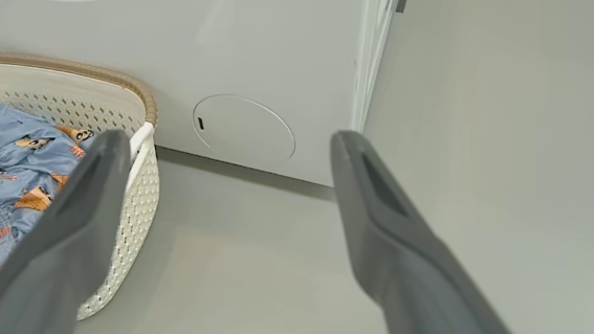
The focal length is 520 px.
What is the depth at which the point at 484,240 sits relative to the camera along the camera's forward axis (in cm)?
55.7

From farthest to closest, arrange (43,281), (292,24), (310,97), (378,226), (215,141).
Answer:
(215,141), (310,97), (292,24), (378,226), (43,281)

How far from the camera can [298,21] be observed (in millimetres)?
405

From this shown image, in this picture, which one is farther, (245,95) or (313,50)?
(245,95)

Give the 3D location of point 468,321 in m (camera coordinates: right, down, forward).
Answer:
(0.023, 0.021, 0.075)

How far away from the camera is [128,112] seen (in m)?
0.50

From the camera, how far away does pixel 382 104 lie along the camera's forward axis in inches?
26.87

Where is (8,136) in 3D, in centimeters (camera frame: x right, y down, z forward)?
(-30.3, -3.2, 49.8)

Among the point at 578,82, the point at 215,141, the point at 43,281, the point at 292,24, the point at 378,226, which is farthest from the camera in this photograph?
the point at 578,82

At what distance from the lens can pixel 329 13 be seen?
39.3cm

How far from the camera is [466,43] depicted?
2.508 feet

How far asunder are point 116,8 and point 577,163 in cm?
52.3

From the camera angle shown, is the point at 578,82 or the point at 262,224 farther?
the point at 578,82

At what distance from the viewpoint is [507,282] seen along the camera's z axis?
527 millimetres

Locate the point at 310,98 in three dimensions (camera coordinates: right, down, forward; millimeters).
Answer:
(10, -62, 463)

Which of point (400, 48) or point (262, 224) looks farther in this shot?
point (400, 48)

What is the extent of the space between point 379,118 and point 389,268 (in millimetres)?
589

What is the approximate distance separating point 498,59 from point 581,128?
0.474 ft

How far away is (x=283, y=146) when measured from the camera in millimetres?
521

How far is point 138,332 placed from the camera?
47.4 centimetres

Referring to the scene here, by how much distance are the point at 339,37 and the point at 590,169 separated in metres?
0.37

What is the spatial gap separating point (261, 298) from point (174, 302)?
8.5 centimetres

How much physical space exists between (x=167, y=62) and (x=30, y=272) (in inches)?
16.76
